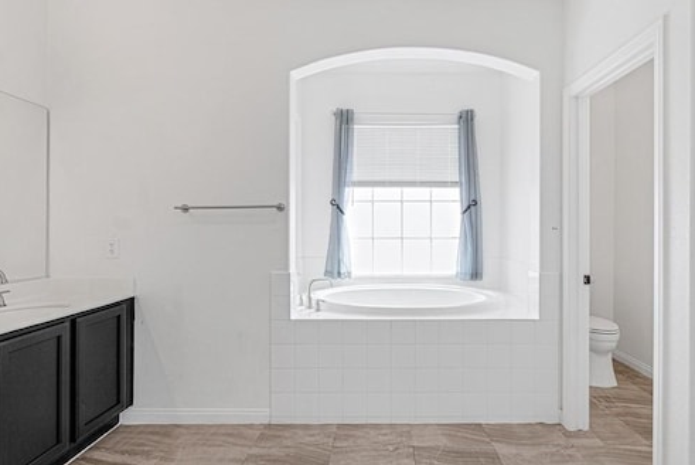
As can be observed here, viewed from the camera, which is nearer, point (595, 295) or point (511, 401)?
point (511, 401)

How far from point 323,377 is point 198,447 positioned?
2.50ft

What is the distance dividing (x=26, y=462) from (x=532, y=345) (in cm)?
258

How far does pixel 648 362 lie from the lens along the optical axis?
4507 mm

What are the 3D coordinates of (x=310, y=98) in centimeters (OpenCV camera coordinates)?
(-30, -109, 499)

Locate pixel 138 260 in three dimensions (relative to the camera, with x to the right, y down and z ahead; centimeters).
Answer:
(-122, 16, 363)

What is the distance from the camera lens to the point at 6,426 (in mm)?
2417

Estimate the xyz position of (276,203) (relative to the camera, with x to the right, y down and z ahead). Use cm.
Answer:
(-41, -17, 358)

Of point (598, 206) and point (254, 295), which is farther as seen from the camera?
point (598, 206)

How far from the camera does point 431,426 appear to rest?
3.49 meters

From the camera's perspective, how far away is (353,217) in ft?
16.7

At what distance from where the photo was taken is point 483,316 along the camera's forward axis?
3.63 m

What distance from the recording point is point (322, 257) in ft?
16.3

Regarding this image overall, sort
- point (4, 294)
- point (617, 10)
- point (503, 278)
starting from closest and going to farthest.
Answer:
point (617, 10) < point (4, 294) < point (503, 278)

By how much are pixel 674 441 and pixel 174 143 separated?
9.60 feet

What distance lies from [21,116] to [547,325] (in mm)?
3148

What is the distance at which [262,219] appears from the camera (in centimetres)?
359

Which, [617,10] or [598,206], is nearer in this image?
[617,10]

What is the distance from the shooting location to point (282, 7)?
11.8ft

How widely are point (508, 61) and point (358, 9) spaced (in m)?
0.93

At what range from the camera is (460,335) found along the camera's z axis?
11.5ft

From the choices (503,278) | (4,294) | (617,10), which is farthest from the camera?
(503,278)

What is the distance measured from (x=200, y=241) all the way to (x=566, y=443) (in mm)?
2324
